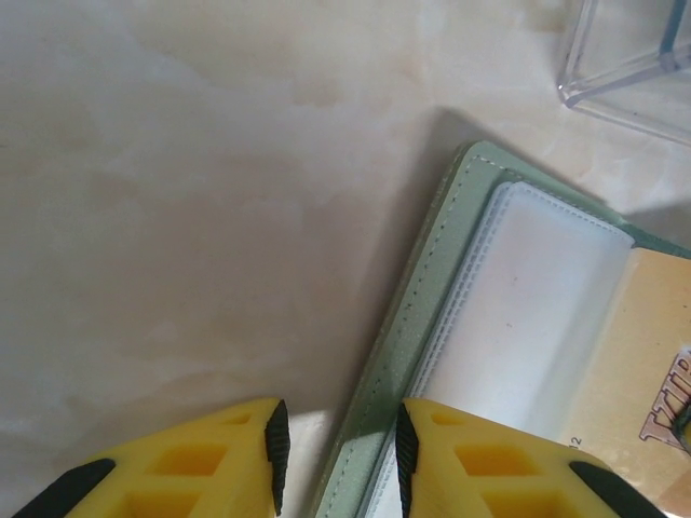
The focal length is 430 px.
Tell me how far into the scene the tan card at 648,356 sits, measured from the camera.
A: 11.3 cm
B: 6.9 cm
C: 4.2 cm
-> A: 11.3 cm
Checking: how far is the plastic sleeves at 529,291 from my camera right now?
A: 10.7 cm
B: 23.1 cm
-> A: 10.7 cm
Depth estimate for the point at 586,45, please.
A: 15.2 cm
B: 9.7 cm
-> B: 9.7 cm
Find the depth of the point at 300,276.
A: 5.1 cm
B: 8.7 cm
-> B: 8.7 cm
Depth comparison between the point at 561,159 and the point at 218,307: which is farther?
A: the point at 561,159
B: the point at 218,307
-> A: the point at 561,159
distance from the tan card at 648,356 to the plastic sleeves at 529,291?
A: 2.1 cm
B: 4.0 cm
-> B: 4.0 cm
